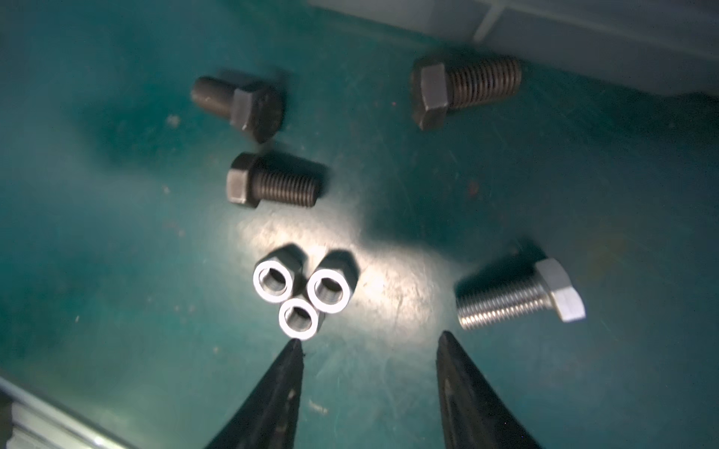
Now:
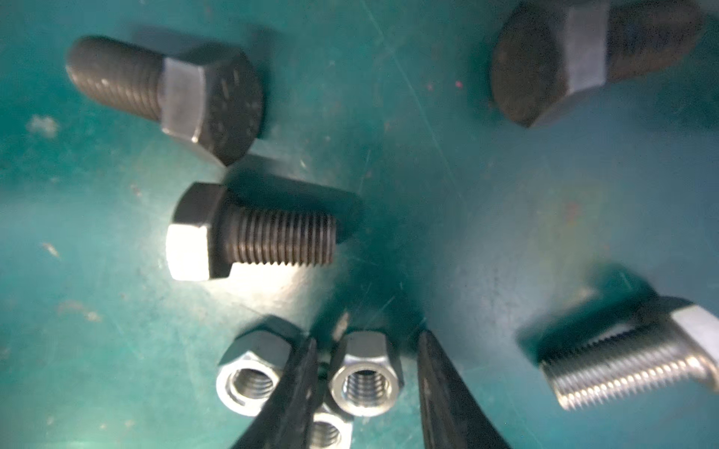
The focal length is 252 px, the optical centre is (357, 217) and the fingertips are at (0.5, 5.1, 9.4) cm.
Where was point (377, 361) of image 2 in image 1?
[336, 272]
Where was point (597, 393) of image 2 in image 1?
[484, 318]
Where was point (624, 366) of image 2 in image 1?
[504, 301]
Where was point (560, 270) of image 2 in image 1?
[473, 232]
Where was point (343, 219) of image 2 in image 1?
[324, 182]
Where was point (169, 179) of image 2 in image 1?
[230, 152]
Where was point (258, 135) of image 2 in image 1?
[278, 129]
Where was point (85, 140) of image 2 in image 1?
[191, 128]
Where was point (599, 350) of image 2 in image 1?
[491, 290]
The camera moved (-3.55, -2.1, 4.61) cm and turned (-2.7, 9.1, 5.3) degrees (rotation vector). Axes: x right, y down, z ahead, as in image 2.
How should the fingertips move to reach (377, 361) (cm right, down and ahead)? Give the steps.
Same point in image 1: (336, 272)
Lens distortion: small
With the camera's turn undone = (336, 272) rotated by (2.7, -9.1, -5.3) degrees = (300, 264)
Parallax in y = 264 − 361 = -97 px
Pixels from centre = 264 − 217 = 47 px
Depth = (focal length × move down − pixels from centre × move ahead) ÷ parallax = (252 × (-2.1) − 47 × 4.61) ÷ (-97) = (-529.2 − 216.67) ÷ (-97) = -745.87 ÷ (-97) = 7.7 cm
Right of the camera ≈ 0.6 cm
Down from the camera ≈ 4.1 cm
Offset = (right, down, depth) − fingertips = (0.6, 4.1, 7.7) − (0.5, 5.1, 9.4) = (0.1, -1.0, -1.7) cm
Would closing now pinch that exact spot? maybe
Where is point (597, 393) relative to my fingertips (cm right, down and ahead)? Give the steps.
Same point in image 1: (484, 318)
Lens distortion: small
With the camera's turn undone = (484, 318) rotated by (2.7, -9.1, -5.3) degrees = (443, 289)
Parallax in x = 443 − 597 = -154 px
Pixels from centre = 443 − 357 = 86 px
Depth = (focal length × move right − pixels from centre × move ahead) ÷ parallax = (252 × (-3.55) − 86 × 4.61) ÷ (-154) = (-894.6 − 396.46) ÷ (-154) = -1291.06 ÷ (-154) = 8.4 cm
Right of the camera ≈ 8.0 cm
Down from the camera ≈ 5.5 cm
Offset = (right, down, depth) − fingertips = (8.0, 5.5, 8.4) − (0.5, 5.1, 9.4) = (7.5, 0.4, -1.0) cm
Would closing now pinch that exact spot? no
